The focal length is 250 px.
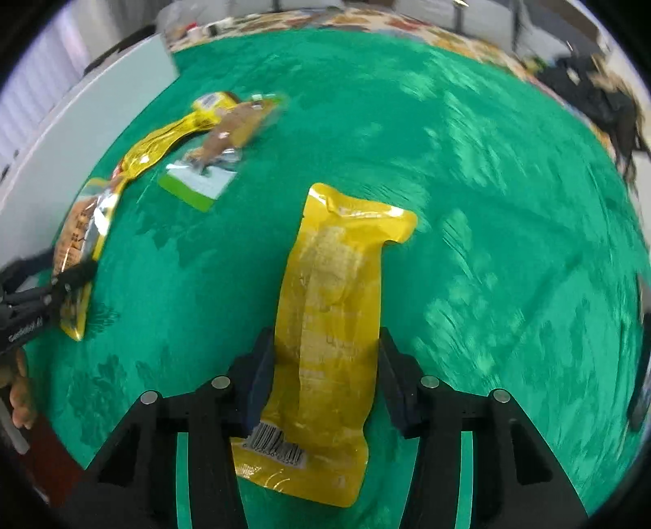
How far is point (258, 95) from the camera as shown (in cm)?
21.3

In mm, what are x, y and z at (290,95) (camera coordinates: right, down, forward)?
(-31, -174, 208)

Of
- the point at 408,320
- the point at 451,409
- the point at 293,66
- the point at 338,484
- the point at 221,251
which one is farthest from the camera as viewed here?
the point at 293,66

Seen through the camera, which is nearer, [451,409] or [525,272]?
[451,409]

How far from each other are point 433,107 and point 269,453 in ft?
0.985

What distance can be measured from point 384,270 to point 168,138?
8.77 inches

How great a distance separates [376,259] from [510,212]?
12.6cm

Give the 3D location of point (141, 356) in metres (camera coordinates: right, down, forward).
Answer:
(-0.115, 0.056, 0.122)

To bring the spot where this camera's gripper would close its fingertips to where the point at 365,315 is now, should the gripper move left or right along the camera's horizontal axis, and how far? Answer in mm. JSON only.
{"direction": "right", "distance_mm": 19}

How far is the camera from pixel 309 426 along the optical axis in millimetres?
96

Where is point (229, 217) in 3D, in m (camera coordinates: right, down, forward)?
(-0.061, -0.033, 0.154)

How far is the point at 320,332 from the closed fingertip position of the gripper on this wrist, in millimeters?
23

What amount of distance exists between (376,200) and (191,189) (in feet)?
0.438

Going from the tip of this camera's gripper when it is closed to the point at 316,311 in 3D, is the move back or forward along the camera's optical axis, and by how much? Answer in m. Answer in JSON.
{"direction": "back", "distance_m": 0.018}

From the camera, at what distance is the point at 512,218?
0.479 feet

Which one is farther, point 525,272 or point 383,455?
point 525,272

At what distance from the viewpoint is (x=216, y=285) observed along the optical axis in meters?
0.138

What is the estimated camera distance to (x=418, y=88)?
21.2 centimetres

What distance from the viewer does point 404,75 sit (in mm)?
224

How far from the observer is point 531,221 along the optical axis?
0.144 metres

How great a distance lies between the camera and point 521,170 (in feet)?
0.541

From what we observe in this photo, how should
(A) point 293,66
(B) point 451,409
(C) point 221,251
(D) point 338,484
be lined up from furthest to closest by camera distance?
(A) point 293,66 → (C) point 221,251 → (D) point 338,484 → (B) point 451,409

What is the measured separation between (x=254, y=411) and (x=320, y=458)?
4.5cm

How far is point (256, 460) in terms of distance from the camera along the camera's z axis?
86 mm

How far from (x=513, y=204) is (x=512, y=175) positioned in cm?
3.7

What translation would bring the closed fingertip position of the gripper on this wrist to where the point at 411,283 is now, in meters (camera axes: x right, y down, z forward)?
(0.049, -0.029, 0.003)

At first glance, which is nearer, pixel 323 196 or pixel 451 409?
pixel 451 409
